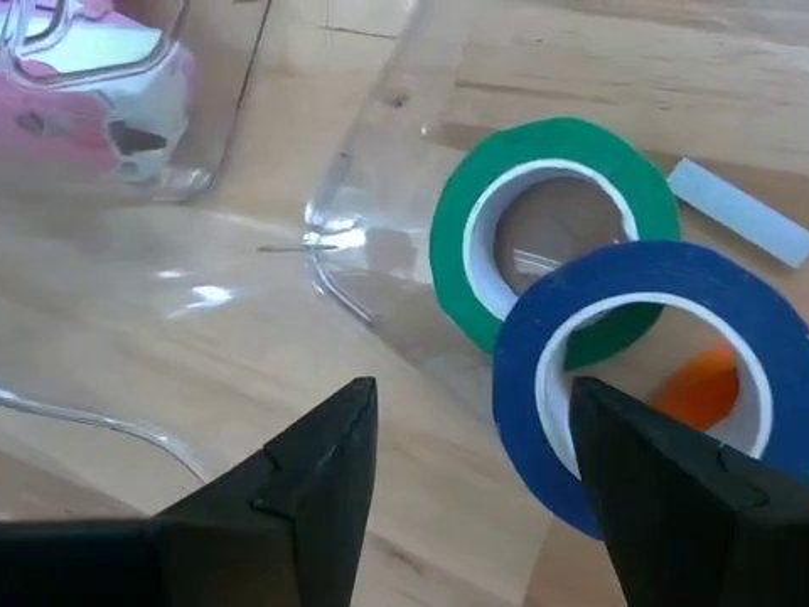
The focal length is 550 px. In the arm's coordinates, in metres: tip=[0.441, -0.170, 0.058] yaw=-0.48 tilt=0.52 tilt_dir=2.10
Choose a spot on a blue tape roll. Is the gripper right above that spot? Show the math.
Blue tape roll: pixel (659, 380)
Where the gripper would land: (496, 387)
Error right in the image: about 0.029 m
Error up in the image: about -0.006 m
Image right, in the arm's axes = (cos(yaw), sin(yaw)) = (cos(-0.48), sin(-0.48)) = (0.887, -0.462)
Image up, in the arm's axes = (-sin(yaw), cos(yaw)) = (0.462, 0.887)
Move = error right * image right + error up * image up = 0.029 * (0.887, -0.462) + (-0.006) * (0.462, 0.887) = (0.023, -0.019) m
Goal = tip + move = (0.441, -0.170) + (0.023, -0.019) = (0.464, -0.189) m
Length of the move = sqrt(0.023^2 + (-0.019)^2) = 0.030 m
Lined up (within 0.02 m)? 0.030 >= 0.02, so no
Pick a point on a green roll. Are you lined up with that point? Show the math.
Green roll: pixel (550, 253)
Where the gripper would land: (496, 387)
Error right in the image: about -0.002 m
Error up in the image: about 0.028 m
Image right, in the arm's axes = (cos(yaw), sin(yaw)) = (cos(-0.48), sin(-0.48)) = (0.887, -0.462)
Image up, in the arm's axes = (-sin(yaw), cos(yaw)) = (0.462, 0.887)
Move = error right * image right + error up * image up = -0.002 * (0.887, -0.462) + 0.028 * (0.462, 0.887) = (0.011, 0.026) m
Goal = tip + move = (0.441, -0.170) + (0.011, 0.026) = (0.452, -0.144) m
Length of the move = sqrt(0.011^2 + 0.026^2) = 0.028 m
Lined up (within 0.02 m)? 0.028 >= 0.02, so no
